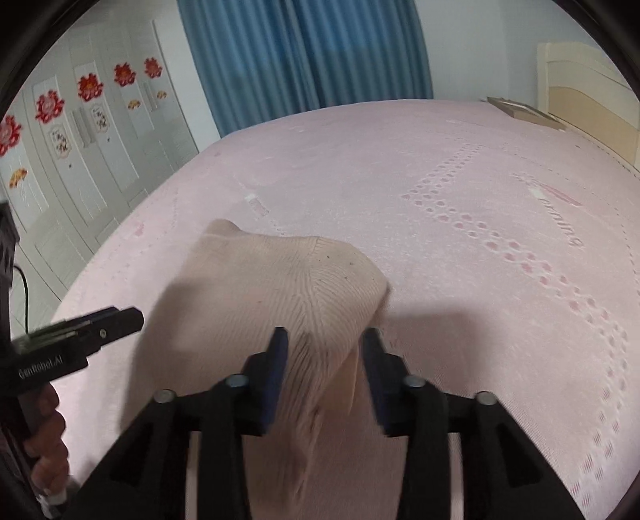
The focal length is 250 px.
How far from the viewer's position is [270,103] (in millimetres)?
1703

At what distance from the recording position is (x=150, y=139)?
1522mm

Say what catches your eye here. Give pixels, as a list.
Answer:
- garment [260,288]

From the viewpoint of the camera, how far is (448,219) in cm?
29.1

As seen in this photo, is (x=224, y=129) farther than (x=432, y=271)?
Yes

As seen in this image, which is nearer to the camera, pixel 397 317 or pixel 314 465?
pixel 314 465

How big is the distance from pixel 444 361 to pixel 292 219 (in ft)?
0.914

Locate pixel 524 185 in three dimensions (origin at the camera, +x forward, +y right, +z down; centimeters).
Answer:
(32.4, 36.6, -15.9)

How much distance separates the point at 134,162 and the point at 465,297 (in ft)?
7.241

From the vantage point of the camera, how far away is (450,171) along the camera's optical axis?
38.6cm

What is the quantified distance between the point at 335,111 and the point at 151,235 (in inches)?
39.65

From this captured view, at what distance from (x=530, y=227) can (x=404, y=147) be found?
35.9 cm

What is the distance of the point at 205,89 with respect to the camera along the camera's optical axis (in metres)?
1.589

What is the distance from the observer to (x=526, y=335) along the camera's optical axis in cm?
16.2

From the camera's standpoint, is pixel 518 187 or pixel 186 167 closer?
pixel 518 187

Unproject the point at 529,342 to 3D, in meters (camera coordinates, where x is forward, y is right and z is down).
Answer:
(0.157, 0.180, 0.061)

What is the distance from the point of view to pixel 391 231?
11.64 inches

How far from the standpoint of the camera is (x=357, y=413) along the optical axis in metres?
0.157
